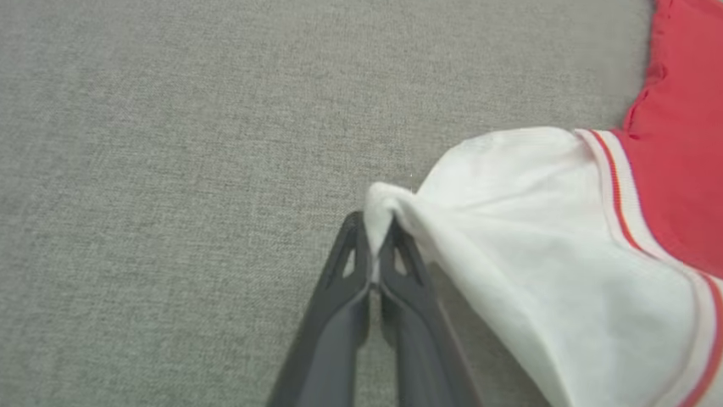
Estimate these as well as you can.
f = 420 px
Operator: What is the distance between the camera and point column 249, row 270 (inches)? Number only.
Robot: 5.5
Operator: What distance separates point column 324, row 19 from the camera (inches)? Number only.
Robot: 9.1
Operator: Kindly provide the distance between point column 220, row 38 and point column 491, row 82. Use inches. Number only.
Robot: 5.6
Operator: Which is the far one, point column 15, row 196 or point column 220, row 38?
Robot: point column 220, row 38
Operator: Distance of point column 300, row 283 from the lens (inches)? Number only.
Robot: 5.5
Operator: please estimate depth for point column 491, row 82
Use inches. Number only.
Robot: 8.4
